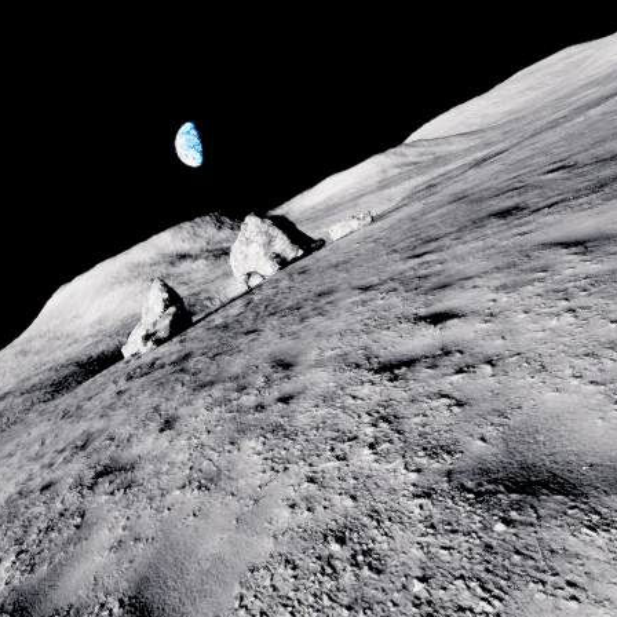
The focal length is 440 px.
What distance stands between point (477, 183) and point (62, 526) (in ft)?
52.8

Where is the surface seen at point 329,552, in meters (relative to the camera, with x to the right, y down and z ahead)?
(0.13, 1.48, 2.55)

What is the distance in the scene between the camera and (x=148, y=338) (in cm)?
1989

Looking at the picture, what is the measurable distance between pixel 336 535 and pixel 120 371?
57.3 feet

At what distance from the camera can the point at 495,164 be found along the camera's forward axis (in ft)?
64.6

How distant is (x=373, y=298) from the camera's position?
24.8ft

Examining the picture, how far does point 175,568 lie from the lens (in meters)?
3.10

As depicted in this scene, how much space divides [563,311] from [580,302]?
0.18 metres

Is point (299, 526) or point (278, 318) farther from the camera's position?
point (278, 318)

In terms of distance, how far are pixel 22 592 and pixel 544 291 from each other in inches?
225

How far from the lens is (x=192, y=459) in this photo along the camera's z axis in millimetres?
4786

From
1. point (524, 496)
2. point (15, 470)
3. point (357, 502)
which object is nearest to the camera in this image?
point (524, 496)

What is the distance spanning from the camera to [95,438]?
7.60m

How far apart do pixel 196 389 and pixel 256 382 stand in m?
1.77

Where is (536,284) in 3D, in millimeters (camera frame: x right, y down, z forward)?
(2433, -240, 4793)

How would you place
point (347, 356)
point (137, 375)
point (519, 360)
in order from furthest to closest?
1. point (137, 375)
2. point (347, 356)
3. point (519, 360)

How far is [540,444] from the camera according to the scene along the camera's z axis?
2593 mm

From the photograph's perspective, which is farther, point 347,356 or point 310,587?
point 347,356

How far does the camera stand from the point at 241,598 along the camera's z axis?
2.53 meters

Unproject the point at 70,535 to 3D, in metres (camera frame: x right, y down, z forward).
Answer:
(-2.49, 2.37, 4.39)

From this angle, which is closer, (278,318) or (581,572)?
(581,572)

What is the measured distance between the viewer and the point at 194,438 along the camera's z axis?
5.33m

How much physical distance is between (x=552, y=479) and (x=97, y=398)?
1303 cm
